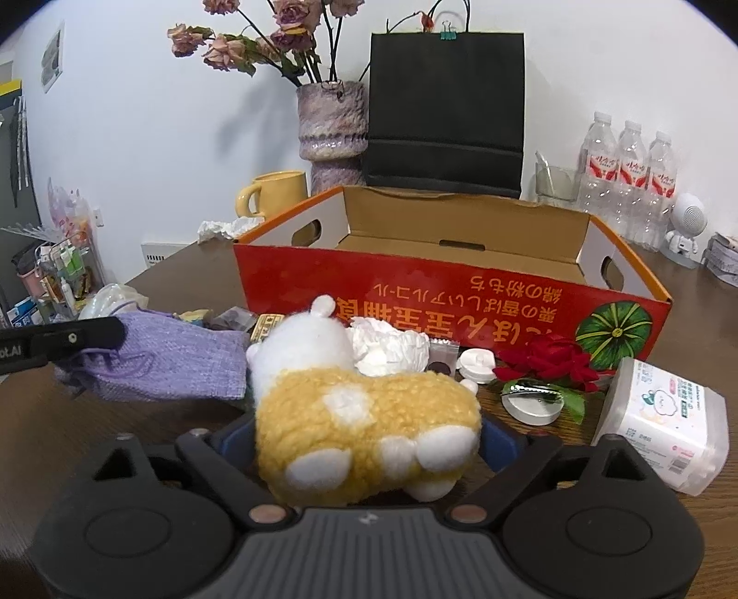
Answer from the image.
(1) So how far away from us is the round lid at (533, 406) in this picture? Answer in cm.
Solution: About 18.3 centimeters
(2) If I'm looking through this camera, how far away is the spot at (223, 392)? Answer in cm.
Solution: About 16.9 centimeters
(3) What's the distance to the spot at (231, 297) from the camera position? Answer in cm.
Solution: About 33.0 centimeters
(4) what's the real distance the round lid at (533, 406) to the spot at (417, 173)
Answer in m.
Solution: About 0.445 meters
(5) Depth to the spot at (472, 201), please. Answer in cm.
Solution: About 38.0 centimeters
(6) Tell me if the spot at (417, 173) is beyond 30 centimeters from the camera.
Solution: Yes
